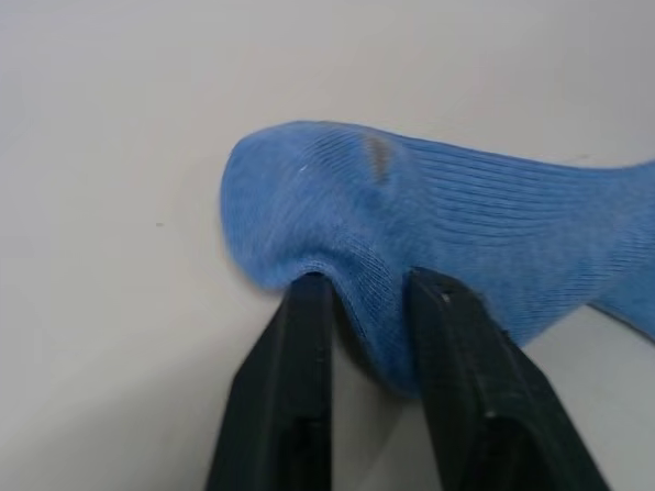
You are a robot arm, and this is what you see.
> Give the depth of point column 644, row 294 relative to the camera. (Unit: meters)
0.111 m.
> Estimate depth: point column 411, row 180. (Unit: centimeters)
11.2 cm.
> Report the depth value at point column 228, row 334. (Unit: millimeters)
97 mm.
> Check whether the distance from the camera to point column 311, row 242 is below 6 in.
Yes.
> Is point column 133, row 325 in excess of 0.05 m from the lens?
Yes.
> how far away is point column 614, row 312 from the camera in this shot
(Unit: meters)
0.109 m.
